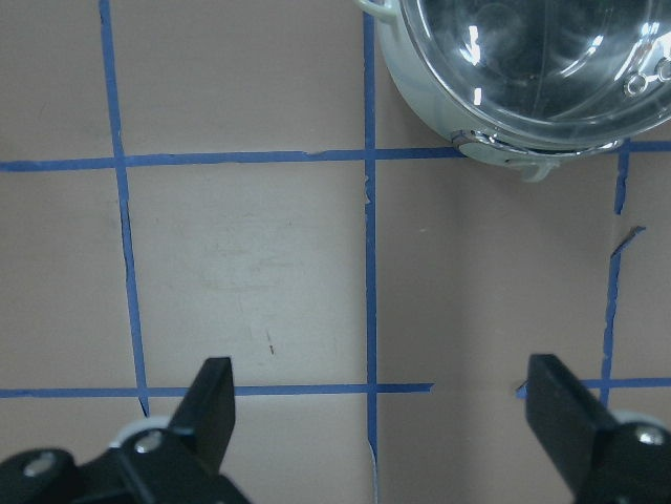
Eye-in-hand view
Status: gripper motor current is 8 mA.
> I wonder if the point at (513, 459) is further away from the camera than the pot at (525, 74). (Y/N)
Y
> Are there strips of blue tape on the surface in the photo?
Yes, there are.
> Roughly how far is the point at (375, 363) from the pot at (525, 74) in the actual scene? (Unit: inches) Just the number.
11.9
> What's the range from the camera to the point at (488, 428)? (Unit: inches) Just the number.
20.1
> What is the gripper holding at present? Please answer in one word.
Nothing
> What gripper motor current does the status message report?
The reported gripper motor current is 8 mA.
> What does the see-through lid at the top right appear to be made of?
The lid appears to be made of clear glass or plastic.
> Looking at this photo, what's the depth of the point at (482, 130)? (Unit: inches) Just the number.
13.5
